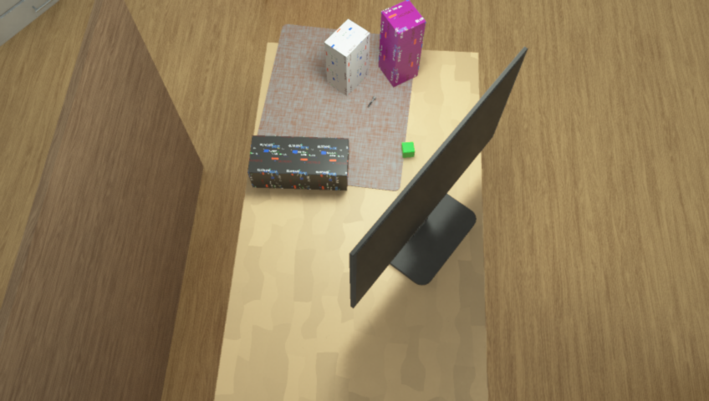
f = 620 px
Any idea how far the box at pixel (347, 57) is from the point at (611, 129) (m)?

1.42 m

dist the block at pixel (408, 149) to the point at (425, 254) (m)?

0.26 m

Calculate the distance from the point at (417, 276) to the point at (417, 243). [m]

0.08 m

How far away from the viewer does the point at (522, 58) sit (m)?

1.13 m

